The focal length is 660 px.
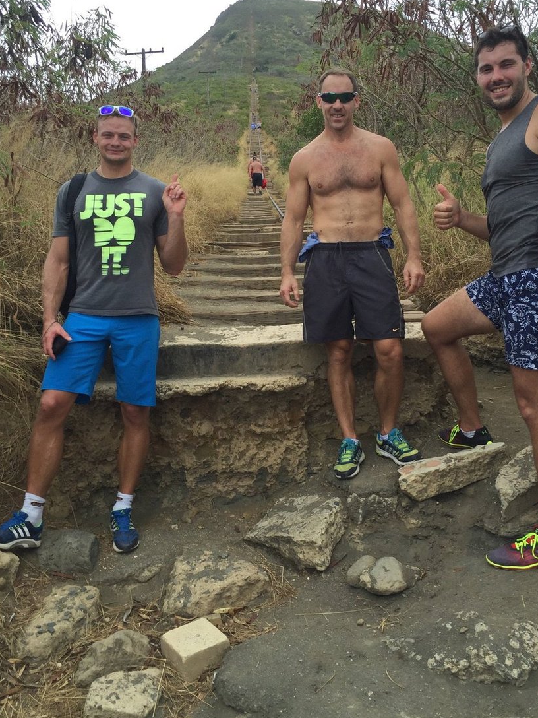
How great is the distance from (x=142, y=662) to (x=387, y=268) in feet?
7.48

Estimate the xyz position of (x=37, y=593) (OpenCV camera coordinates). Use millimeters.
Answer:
(-1100, 1115, 3181)

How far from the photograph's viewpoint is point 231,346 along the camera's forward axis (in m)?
4.00

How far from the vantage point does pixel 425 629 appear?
8.84 feet

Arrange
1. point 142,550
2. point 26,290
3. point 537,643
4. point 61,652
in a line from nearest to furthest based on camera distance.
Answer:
1. point 537,643
2. point 61,652
3. point 142,550
4. point 26,290

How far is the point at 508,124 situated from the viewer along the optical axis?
2833 mm

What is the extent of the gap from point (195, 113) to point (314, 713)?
28.8 m

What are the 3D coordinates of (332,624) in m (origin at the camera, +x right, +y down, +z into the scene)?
(0.28, 1.18, 2.94)

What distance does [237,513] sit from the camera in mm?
3921

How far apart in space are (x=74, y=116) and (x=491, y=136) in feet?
13.4

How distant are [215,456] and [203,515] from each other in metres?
0.35

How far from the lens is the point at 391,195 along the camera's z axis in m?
3.68

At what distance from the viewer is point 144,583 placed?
3.36m

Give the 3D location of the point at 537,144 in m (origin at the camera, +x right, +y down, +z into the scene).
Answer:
(1.11, -0.89, 2.67)

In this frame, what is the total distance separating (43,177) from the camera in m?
5.61

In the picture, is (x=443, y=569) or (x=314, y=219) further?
(x=314, y=219)

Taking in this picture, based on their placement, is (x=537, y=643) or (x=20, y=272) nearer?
(x=537, y=643)

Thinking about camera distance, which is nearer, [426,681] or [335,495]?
[426,681]

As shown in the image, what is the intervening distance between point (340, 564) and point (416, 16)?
3944mm

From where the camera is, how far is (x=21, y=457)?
147 inches

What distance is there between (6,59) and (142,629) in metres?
5.81

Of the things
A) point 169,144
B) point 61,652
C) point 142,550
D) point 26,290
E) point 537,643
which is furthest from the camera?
point 169,144

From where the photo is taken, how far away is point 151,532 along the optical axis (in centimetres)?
372
